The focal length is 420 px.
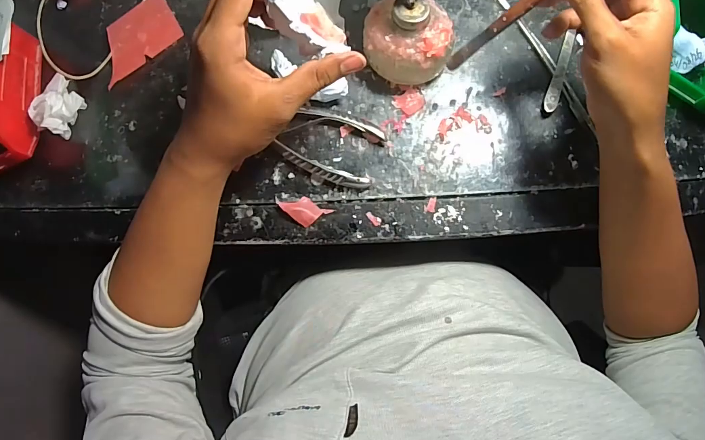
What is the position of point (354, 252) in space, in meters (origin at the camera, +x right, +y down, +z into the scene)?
(0.002, 0.036, 0.464)

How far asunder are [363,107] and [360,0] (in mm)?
111

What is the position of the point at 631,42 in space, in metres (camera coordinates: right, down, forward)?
(0.167, -0.097, 0.187)

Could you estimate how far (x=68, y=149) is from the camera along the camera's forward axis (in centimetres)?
37.2

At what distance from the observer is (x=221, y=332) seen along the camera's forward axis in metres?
0.476

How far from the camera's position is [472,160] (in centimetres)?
34.0

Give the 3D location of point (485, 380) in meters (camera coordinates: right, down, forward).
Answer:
(0.098, 0.118, 0.279)

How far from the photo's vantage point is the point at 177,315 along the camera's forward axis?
32.5 centimetres

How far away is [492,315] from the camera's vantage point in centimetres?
32.6

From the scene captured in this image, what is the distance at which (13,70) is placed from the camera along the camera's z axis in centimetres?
33.2

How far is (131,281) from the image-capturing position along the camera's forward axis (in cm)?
29.7

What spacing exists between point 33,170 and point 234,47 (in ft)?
1.082

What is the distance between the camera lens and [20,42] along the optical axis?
0.342 m

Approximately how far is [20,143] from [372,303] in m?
0.404

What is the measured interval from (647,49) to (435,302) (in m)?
0.246

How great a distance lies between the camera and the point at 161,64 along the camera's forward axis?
369 millimetres

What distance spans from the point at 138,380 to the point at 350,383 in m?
0.184

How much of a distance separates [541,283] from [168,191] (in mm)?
535
